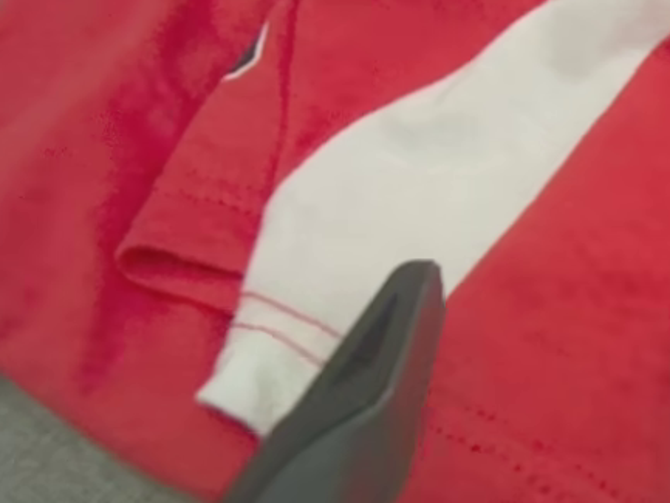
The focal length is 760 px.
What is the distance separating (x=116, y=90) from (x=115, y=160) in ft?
0.05

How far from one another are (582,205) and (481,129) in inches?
0.97

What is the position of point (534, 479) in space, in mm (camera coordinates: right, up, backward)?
(29, -34, -109)

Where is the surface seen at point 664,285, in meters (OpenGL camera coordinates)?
(0.057, -0.006, -0.124)

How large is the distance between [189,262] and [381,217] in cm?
3.2

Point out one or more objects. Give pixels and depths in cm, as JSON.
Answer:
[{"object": "garment", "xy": [539, 116], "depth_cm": 14.4}]

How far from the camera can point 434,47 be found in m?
0.15

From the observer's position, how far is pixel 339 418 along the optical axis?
0.264ft

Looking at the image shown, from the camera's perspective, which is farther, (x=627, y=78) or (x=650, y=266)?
(x=627, y=78)

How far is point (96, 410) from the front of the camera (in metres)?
0.13

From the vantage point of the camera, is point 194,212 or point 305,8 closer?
point 194,212

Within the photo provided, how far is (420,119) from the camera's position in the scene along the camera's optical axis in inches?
5.68

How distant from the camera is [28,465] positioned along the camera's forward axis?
137 mm

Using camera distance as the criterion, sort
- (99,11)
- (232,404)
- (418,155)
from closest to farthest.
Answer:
(232,404), (418,155), (99,11)

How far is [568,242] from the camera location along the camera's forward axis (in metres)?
0.13

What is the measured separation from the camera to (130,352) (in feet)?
0.44

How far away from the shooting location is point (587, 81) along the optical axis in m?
0.15

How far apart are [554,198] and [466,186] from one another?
16 mm
